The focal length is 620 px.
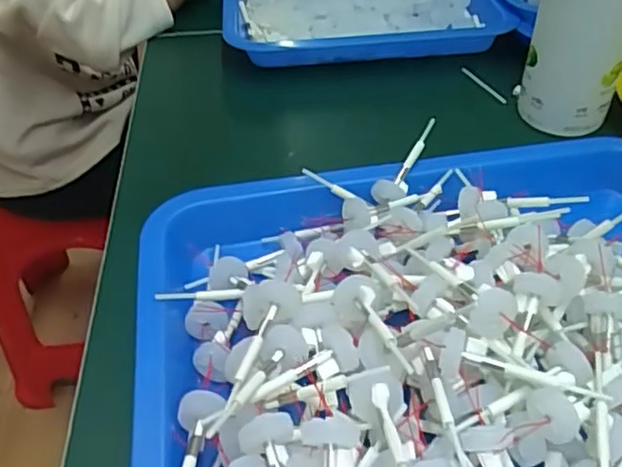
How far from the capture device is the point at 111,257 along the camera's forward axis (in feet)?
2.19

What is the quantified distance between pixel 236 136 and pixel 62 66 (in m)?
0.36

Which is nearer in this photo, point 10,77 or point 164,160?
point 164,160

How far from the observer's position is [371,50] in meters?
0.53

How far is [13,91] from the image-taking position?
73.0cm

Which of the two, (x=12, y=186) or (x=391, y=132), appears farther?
(x=12, y=186)

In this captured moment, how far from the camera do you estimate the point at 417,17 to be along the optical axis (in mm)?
605

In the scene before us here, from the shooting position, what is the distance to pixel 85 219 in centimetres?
88.4

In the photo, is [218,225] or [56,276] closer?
[218,225]

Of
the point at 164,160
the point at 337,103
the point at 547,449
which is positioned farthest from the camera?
the point at 164,160

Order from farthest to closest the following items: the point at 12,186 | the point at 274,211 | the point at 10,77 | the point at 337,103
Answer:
the point at 12,186, the point at 10,77, the point at 337,103, the point at 274,211

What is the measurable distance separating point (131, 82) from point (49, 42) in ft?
0.98

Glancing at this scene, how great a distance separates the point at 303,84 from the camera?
52.6 centimetres

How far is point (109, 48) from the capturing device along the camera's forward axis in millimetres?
563

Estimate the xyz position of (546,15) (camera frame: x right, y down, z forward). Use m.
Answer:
(0.167, -0.155, 0.419)

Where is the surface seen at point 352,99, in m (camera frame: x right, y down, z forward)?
(0.035, -0.115, 0.518)

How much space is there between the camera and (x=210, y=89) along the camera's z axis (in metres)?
0.54

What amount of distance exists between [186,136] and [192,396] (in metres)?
0.33

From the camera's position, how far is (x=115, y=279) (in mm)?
683

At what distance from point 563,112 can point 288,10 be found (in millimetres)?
280

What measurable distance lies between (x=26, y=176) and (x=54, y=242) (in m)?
0.16

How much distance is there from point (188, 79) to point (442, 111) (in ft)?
0.76

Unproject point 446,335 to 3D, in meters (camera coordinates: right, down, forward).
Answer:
(0.058, 0.043, 0.263)
